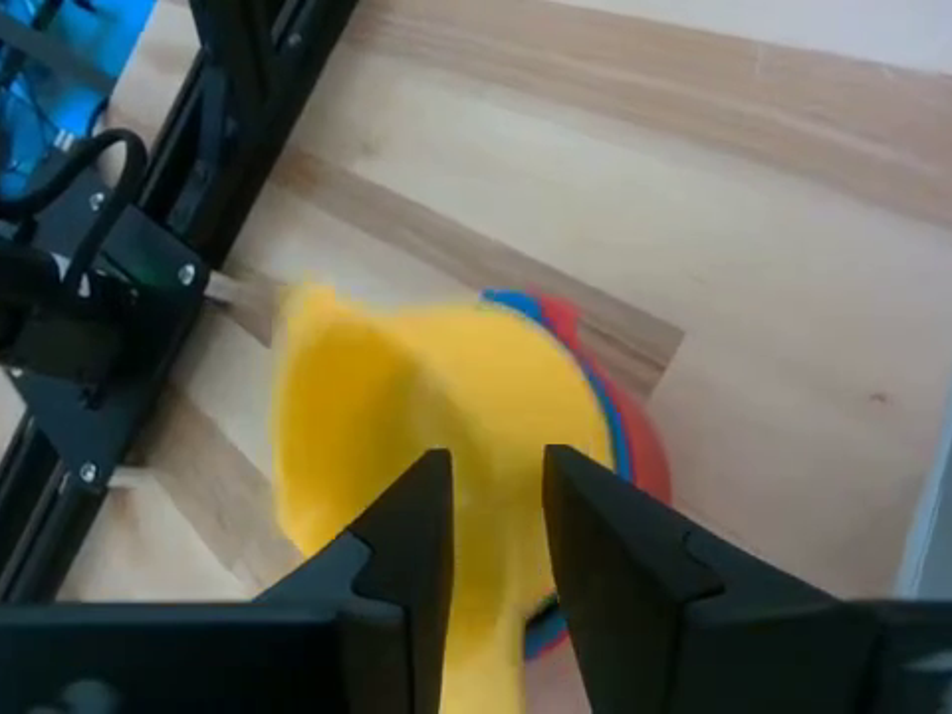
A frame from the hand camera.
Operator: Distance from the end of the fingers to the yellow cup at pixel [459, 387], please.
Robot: 2.5cm
